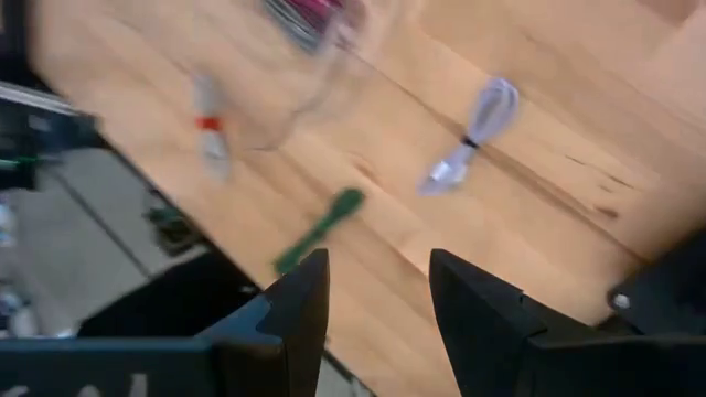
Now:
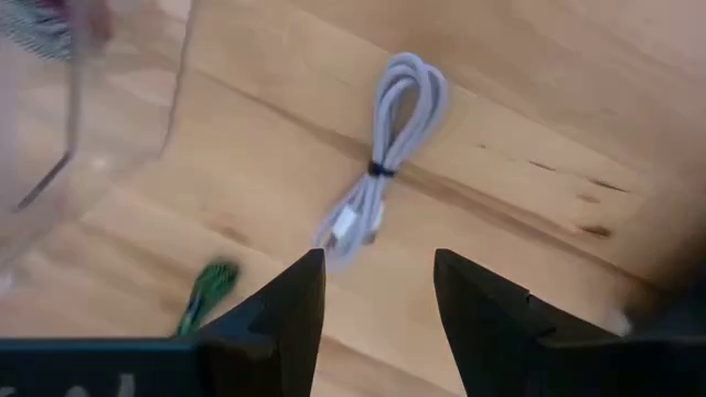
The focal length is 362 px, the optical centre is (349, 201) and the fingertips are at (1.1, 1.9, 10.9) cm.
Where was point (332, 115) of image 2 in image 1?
[447, 107]
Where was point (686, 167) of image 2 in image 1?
[679, 178]
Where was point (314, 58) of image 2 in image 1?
[445, 74]
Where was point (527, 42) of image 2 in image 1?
[572, 79]
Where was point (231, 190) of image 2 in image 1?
[375, 144]
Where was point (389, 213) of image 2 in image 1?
[469, 175]
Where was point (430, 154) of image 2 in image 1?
[502, 140]
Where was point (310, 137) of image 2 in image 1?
[431, 118]
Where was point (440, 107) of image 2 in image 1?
[512, 110]
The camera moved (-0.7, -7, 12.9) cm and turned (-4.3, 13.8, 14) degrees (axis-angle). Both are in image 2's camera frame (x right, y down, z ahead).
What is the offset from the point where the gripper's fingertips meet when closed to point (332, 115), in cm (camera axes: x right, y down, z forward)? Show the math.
In image 1: (447, 107)
Lens distortion: small
Without the rotation = (447, 107) rotated by (4.3, -13.8, -14) degrees = (331, 70)
Disparity in y = 70 - 115 = -45 px
Pixels from centre = 70 - 201 = -131 px
Depth = (focal length · move down - pixels from centre · move ahead) / disparity = (362 · (-7) - (-131) · 12.9) / (-45) = (-2534 - (-1689.9)) / (-45) = -844.1 / (-45) = 18.8 cm
Right of the camera = (x - centre x) · depth / focal length = (332 - 349) · 18.8 / 362 = -0.9 cm
Down from the camera = (y - centre y) · depth / focal length = (115 - 201) · 18.8 / 362 = -4.5 cm
From the fingertips = (right, down, depth) - fingertips = (-0.9, -4.5, 18.8) - (1.1, 1.9, 10.9) = (-2.0, -6.4, 7.9) cm
Would closing now pinch that exact spot? no
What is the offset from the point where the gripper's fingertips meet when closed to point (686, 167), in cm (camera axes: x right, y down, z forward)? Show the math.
In image 1: (679, 178)
Lens distortion: small
Without the rotation = (679, 178) rotated by (4.3, -13.8, -14) degrees = (534, 98)
Disparity in x = 534 - 686 = -152 px
Pixels from centre = 534 - 349 = 185 px
Depth = (focal length · move right - pixels from centre · move ahead) / disparity = (362 · (-0.7) - 185 · 12.9) / (-152) = (-253.4 - 2386.5) / (-152) = -2639.9 / (-152) = 17.4 cm
Right of the camera ≈ 16.4 cm
Down from the camera ≈ -1.7 cm
From the fingertips = (right, down, depth) - fingertips = (16.4, -1.7, 17.4) - (1.1, 1.9, 10.9) = (15.3, -3.6, 6.5) cm
Would closing now pinch that exact spot? no
